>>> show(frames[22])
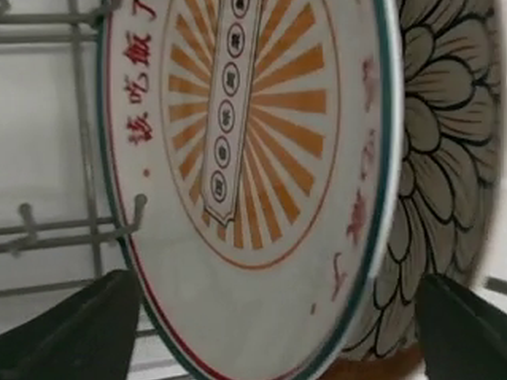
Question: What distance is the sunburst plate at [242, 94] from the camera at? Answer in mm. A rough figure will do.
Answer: Approx. 219 millimeters

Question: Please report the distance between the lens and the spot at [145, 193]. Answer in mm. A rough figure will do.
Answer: Approx. 287 millimeters

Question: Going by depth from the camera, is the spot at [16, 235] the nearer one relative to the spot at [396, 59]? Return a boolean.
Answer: False

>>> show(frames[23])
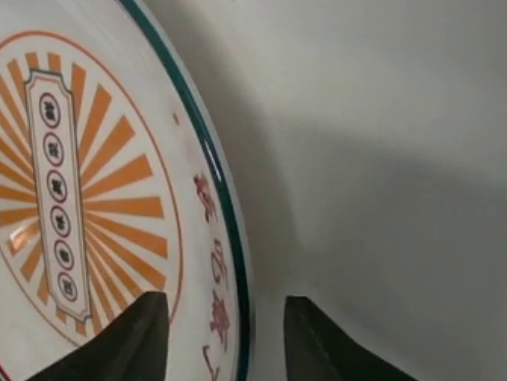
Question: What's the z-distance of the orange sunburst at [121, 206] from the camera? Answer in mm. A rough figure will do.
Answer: Approx. 197 millimeters

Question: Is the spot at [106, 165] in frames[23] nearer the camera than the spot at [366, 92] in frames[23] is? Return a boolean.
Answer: False

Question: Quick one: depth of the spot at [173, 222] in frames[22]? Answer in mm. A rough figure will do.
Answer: Approx. 267 millimeters

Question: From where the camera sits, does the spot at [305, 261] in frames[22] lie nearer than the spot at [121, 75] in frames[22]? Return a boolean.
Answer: True

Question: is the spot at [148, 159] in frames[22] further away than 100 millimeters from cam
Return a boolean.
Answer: True

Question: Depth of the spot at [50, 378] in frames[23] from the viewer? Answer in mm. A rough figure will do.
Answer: Approx. 89 millimeters

